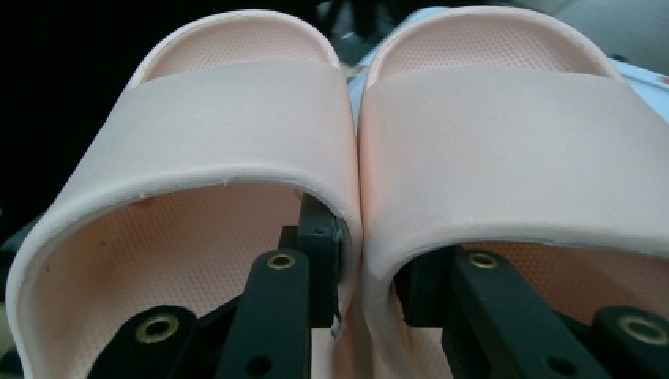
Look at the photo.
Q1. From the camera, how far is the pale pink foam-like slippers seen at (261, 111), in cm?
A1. approximately 9.0cm

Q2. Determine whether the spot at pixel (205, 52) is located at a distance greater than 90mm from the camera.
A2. yes

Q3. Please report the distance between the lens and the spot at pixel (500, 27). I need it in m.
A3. approximately 0.133m

